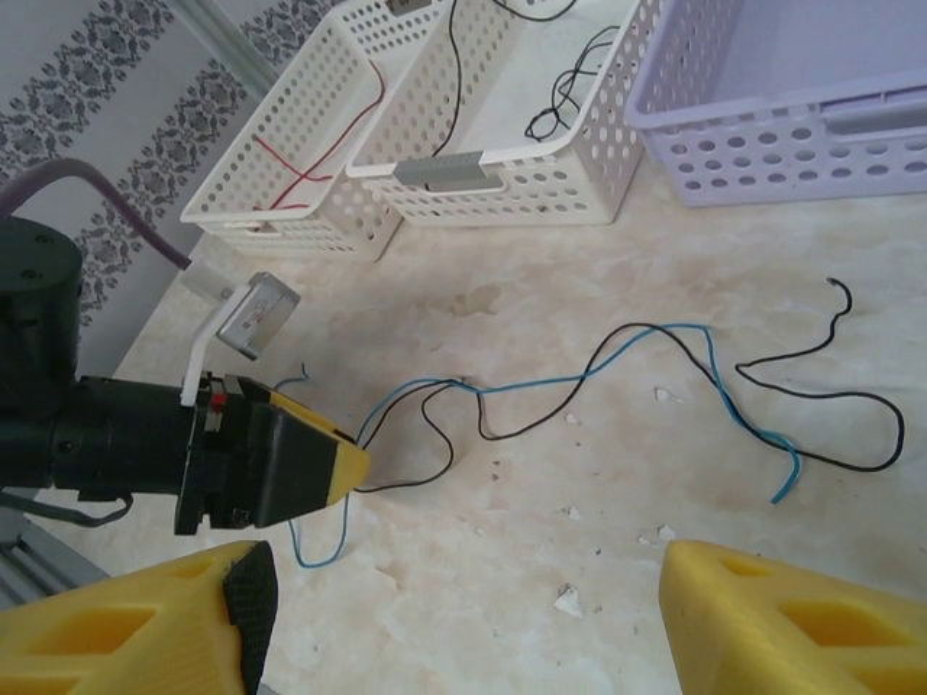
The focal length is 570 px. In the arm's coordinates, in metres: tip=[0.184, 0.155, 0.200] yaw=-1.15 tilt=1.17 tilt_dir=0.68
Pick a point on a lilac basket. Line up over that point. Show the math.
Lilac basket: at (764, 100)
Where the gripper would land: (718, 688)
Offset right in the image ≈ 0.096 m
Offset up in the image ≈ 0.219 m
Image right, in the arm's axes = (cos(yaw), sin(yaw)) = (cos(-1.15), sin(-1.15)) = (0.408, -0.913)
Image up, in the arm's axes = (-sin(yaw), cos(yaw)) = (0.913, 0.408)
Move = offset right * image right + offset up * image up = 0.096 * (0.408, -0.913) + 0.219 * (0.913, 0.408) = (0.239, 0.002) m
New position = tip + move = (0.184, 0.155) + (0.239, 0.002) = (0.423, 0.157) m
Distance to move = sqrt(0.239^2 + 0.002^2) = 0.239 m
Lined up before the move (within 0.02 m)? 0.239 >= 0.02, so no
